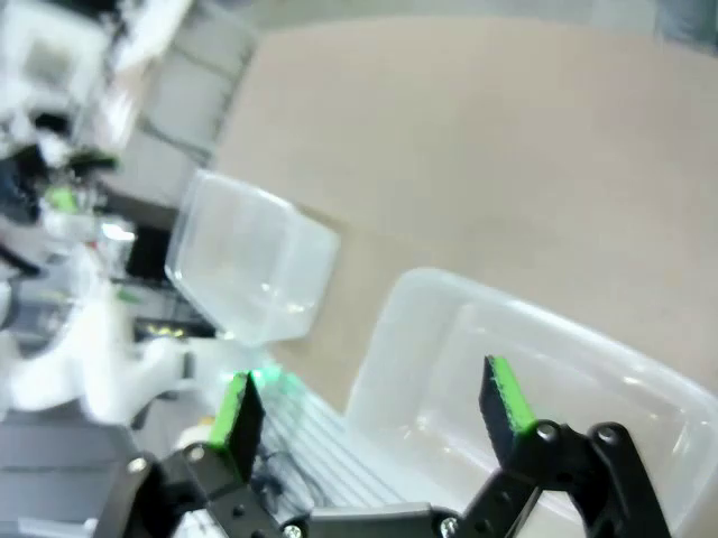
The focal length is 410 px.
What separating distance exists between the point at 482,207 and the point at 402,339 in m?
0.17

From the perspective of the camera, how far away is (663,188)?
1.022 feet

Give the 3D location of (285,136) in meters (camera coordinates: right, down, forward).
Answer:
(-0.136, -0.259, 0.710)

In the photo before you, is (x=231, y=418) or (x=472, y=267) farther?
(x=472, y=267)

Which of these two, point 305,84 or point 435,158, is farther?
point 305,84

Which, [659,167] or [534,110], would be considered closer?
[659,167]

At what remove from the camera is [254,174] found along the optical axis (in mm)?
759

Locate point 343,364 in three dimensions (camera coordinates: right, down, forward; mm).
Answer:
(-22, 121, 551)

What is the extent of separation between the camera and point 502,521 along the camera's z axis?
69mm

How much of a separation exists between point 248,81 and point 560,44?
69.6 cm

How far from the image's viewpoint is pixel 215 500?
0.262ft

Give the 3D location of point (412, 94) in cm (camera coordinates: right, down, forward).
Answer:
(7.4, -25.6, 53.1)

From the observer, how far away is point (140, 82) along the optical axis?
67.09 inches

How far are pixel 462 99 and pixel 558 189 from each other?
181 millimetres

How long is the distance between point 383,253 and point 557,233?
0.23 metres

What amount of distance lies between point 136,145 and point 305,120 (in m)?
2.32

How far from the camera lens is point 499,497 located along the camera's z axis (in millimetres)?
76

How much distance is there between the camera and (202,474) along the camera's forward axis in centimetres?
8.8

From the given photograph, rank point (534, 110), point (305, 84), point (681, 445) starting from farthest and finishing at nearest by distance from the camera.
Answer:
point (305, 84)
point (534, 110)
point (681, 445)

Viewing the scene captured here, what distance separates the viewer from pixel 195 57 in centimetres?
233.5

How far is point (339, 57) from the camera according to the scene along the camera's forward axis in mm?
647

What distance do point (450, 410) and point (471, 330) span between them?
9.5 centimetres

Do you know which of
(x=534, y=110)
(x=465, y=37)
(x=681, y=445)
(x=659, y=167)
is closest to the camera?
(x=681, y=445)
